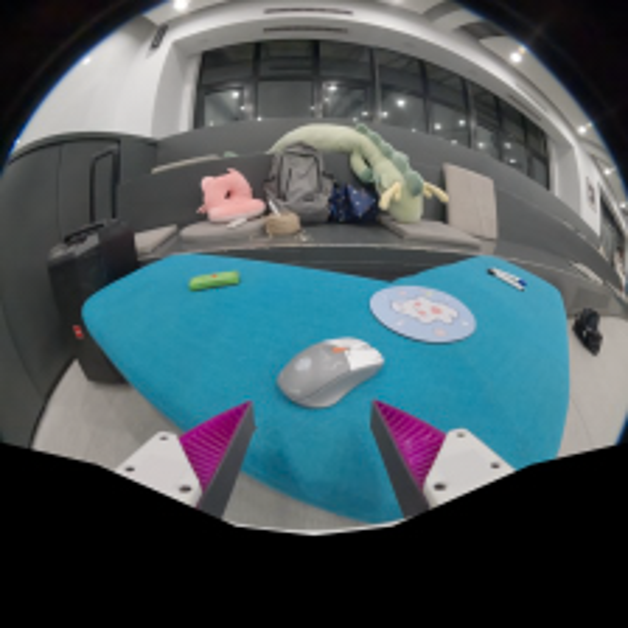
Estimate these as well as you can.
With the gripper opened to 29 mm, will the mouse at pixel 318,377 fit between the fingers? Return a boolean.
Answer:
False
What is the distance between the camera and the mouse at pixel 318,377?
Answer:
23.8 cm.
